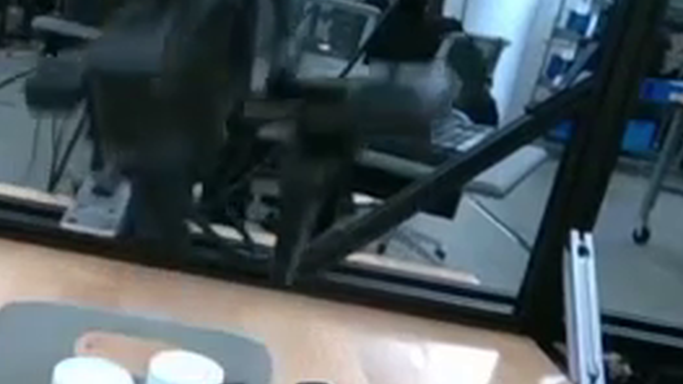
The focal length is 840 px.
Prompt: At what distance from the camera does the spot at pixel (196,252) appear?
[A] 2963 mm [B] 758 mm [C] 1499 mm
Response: B

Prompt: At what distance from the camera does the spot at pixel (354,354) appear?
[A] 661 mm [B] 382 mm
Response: A

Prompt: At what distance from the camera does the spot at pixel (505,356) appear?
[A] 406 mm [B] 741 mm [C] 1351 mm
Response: B

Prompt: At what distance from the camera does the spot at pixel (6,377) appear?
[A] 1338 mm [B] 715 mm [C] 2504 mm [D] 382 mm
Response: D

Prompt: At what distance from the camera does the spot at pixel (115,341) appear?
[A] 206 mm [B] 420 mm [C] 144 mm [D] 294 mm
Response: B

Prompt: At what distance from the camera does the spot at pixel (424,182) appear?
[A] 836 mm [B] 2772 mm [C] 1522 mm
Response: A

